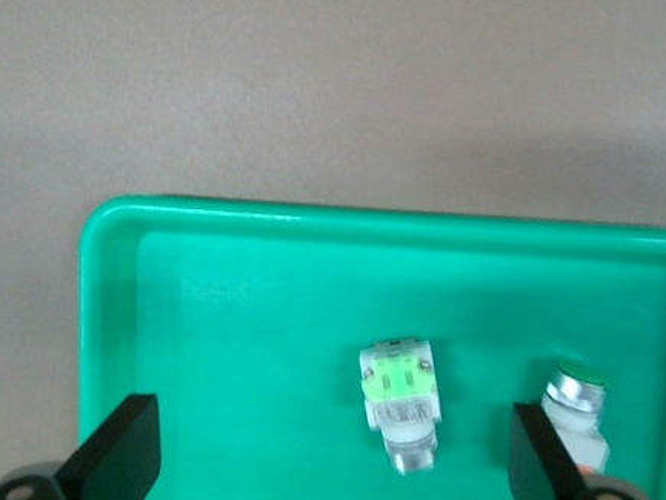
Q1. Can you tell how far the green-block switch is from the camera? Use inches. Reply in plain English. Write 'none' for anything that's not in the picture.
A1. The camera is 11.8 in from the green-block switch.

